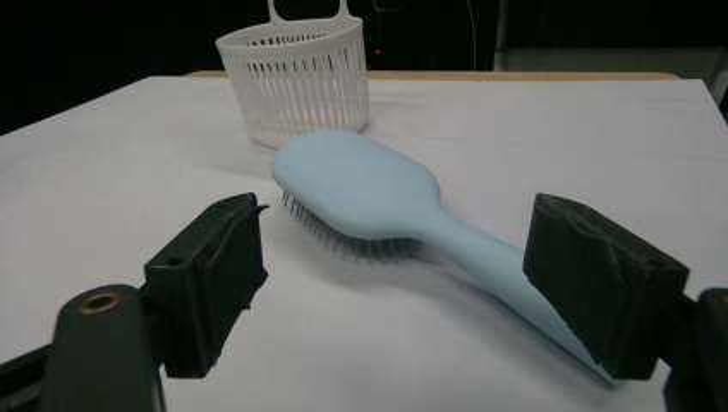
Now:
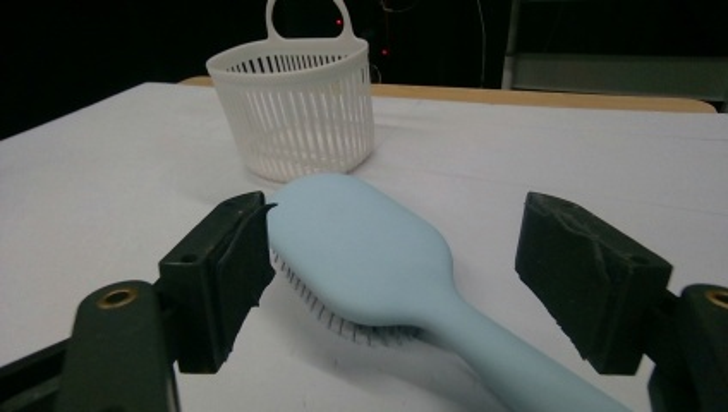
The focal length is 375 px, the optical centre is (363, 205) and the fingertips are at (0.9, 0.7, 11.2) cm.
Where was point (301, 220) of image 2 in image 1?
[306, 164]
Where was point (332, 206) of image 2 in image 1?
[334, 154]
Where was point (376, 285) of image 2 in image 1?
[375, 206]
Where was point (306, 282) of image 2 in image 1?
[312, 209]
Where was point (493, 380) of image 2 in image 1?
[483, 276]
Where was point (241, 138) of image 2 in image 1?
[247, 112]
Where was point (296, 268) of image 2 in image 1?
[302, 198]
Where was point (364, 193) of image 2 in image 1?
[361, 142]
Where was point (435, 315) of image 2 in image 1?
[427, 228]
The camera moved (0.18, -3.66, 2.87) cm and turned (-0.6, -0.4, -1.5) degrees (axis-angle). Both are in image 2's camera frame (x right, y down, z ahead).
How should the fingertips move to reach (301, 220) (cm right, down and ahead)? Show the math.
In image 1: (306, 164)
Lens distortion: small
Without the rotation = (306, 164) rotated by (0.6, 0.4, 1.5) degrees = (310, 159)
Disparity in y = 159 − 220 = -61 px
Pixels from centre = 159 − 205 = -46 px
Depth = (focal length × move down − pixels from centre × move ahead) / disparity = (375 × (-3.66) − (-46) × 2.87) / (-61) = (-1372.5 − (-132.02)) / (-61) = -1240.48 / (-61) = 20.3 cm
Right of the camera = (x − centre x) × depth / focal length = (301 − 363) × 20.3 / 375 = -3.4 cm
Down from the camera = (y − centre y) × depth / focal length = (220 − 205) × 20.3 / 375 = 0.8 cm
From the fingertips = (right, down, depth) − fingertips = (-3.4, 0.8, 20.3) − (0.9, 0.7, 11.2) = (-4.3, 0.1, 9.1) cm
Between the fingers? no
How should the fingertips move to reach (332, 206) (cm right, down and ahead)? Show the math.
In image 1: (334, 154)
Lens distortion: small
Without the rotation = (334, 154) rotated by (0.6, 0.4, 1.5) degrees = (338, 149)
Disparity in y = 149 − 206 = -57 px
Pixels from centre = 149 − 205 = -56 px
Depth = (focal length × move down − pixels from centre × move ahead) / disparity = (375 × (-3.66) − (-56) × 2.87) / (-57) = (-1372.5 − (-160.72)) / (-57) = -1211.78 / (-57) = 21.3 cm
Right of the camera = (x − centre x) × depth / focal length = (332 − 363) × 21.3 / 375 = -1.8 cm
Down from the camera = (y − centre y) × depth / focal length = (206 − 205) × 21.3 / 375 = 0.1 cm
From the fingertips = (right, down, depth) − fingertips = (-1.8, 0.1, 21.3) − (0.9, 0.7, 11.2) = (-2.7, -0.6, 10.1) cm
Between the fingers? no
